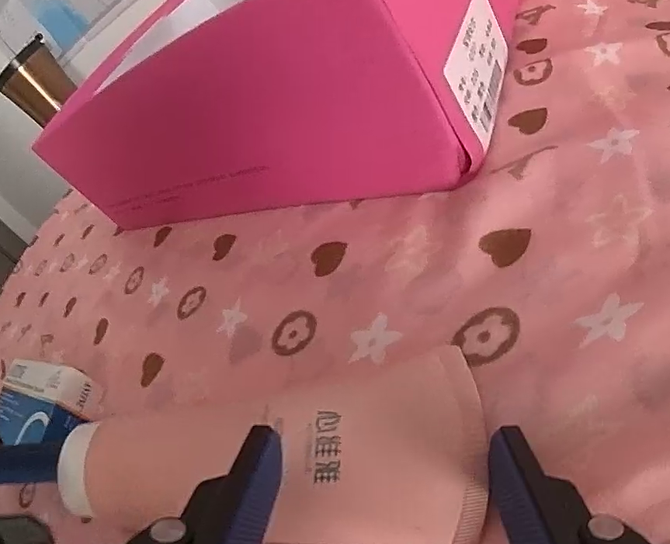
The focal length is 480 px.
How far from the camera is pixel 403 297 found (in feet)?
0.551

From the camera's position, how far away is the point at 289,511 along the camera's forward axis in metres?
0.120

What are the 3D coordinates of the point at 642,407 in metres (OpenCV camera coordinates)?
(0.078, 0.033, 0.100)

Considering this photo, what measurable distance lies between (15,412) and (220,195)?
18.2 cm

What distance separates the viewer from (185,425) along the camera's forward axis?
150 millimetres

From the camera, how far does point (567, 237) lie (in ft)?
0.478

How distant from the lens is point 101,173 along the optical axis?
11.32 inches

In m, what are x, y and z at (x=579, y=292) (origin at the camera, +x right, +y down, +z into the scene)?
(0.074, 0.005, 0.131)

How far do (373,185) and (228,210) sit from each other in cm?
10.1

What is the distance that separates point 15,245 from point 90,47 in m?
1.018

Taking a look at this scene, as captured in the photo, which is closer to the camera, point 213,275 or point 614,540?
point 614,540

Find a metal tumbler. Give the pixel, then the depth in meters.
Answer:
(29,83), 0.469 meters

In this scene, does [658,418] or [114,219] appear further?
[114,219]

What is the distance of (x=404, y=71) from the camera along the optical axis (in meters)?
0.149

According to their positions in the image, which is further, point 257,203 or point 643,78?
point 257,203

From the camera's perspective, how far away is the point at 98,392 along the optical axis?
0.239m

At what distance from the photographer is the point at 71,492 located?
15.5 cm

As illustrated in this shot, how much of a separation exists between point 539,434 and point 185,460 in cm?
10.7
